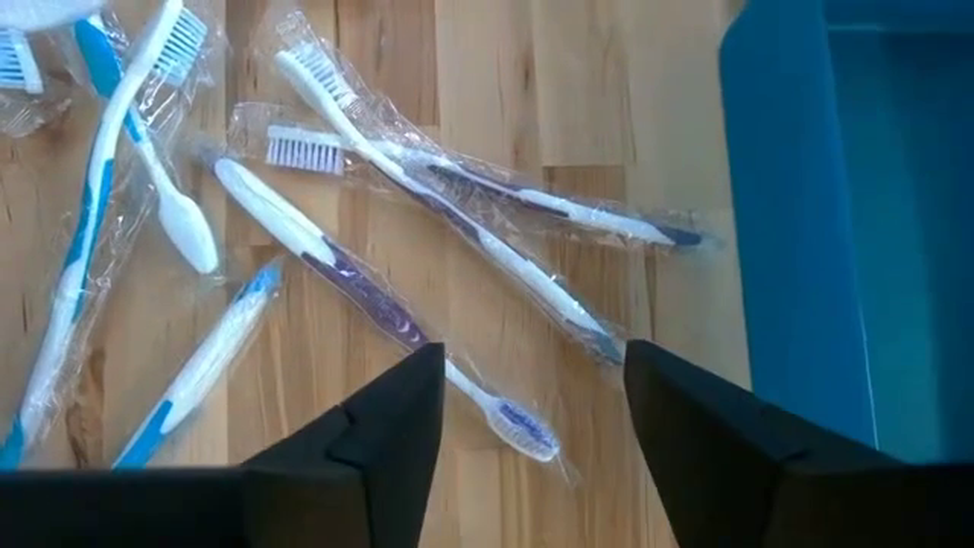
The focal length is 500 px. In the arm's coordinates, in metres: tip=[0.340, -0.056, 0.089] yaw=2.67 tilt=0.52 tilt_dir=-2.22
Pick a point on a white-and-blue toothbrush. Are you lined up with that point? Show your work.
White-and-blue toothbrush: pixel (180, 213)
Going straight down, the gripper lands at: (498, 355)
Offset right in the picture: about -0.120 m
Offset up in the picture: about 0.051 m
Picture right, in the arm's axes = (cos(yaw), sin(yaw)) = (cos(2.67), sin(2.67)) = (-0.891, 0.454)
Picture up, in the arm's axes = (-sin(yaw), cos(yaw)) = (-0.454, -0.891)
Move = offset right * picture right + offset up * picture up = -0.120 * (-0.891, 0.454) + 0.051 * (-0.454, -0.891) = (0.084, -0.100) m
Target = tip + move = (0.340, -0.056) + (0.084, -0.100) = (0.424, -0.156) m
Distance to move = sqrt(0.084^2 + (-0.100)^2) = 0.131 m
Lined up (within 0.02 m)? 0.131 >= 0.02, so no
